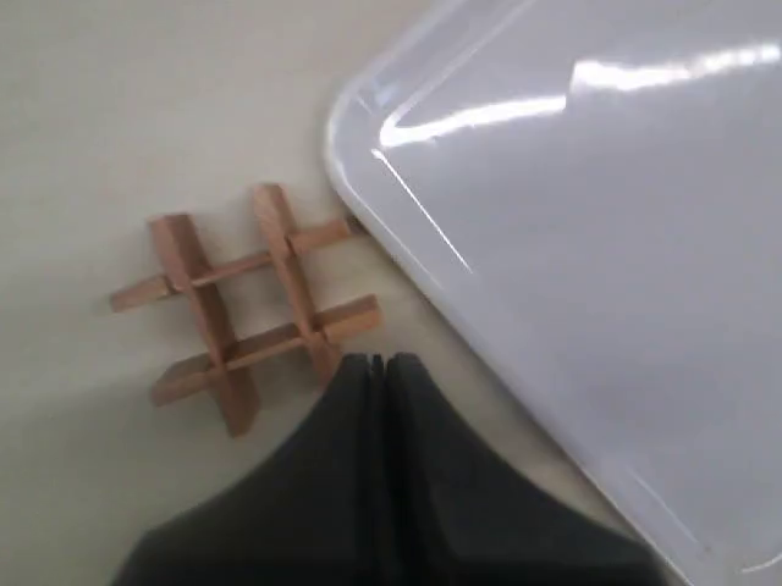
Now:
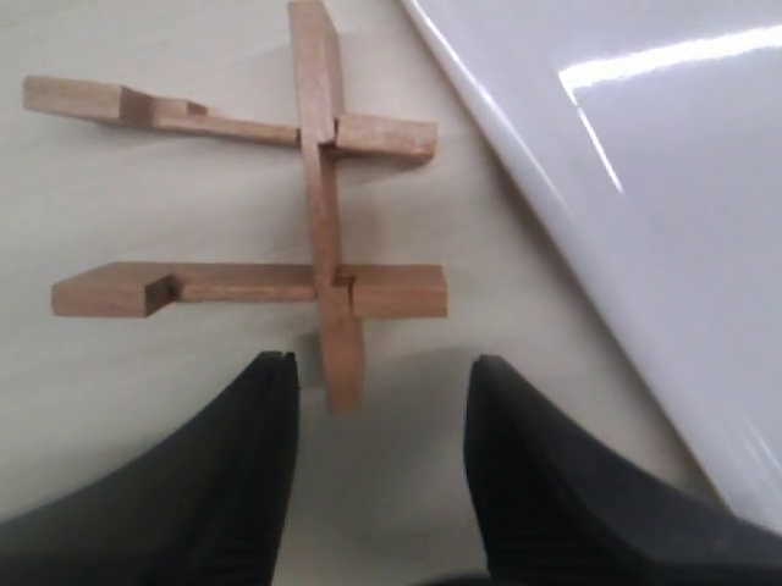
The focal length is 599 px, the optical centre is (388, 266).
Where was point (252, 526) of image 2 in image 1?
on the gripper
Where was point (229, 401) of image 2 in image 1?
on the gripper
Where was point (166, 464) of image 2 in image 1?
on the gripper
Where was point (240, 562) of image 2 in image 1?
on the gripper
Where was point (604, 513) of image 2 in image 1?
on the gripper
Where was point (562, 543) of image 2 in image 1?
on the gripper
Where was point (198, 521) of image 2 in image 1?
on the gripper
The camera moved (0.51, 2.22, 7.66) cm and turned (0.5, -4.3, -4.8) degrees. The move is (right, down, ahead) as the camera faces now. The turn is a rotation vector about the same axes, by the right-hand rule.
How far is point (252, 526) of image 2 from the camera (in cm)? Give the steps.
Match in image 1: it moves with the camera, so can't triangulate
Depth by eye: about 8.6 cm
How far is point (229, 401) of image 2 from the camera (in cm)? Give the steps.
Match in image 1: it moves with the camera, so can't triangulate
Depth by eye: about 9.3 cm
